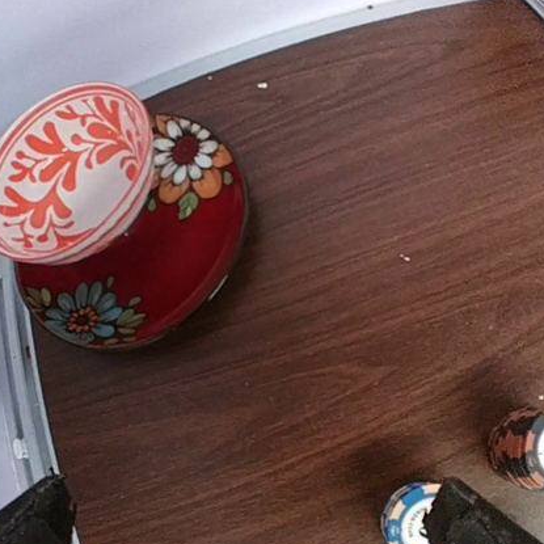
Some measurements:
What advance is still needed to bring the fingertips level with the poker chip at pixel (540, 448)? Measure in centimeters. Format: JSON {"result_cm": 5.0}
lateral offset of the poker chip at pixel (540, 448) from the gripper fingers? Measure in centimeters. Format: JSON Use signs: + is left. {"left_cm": -12.9}
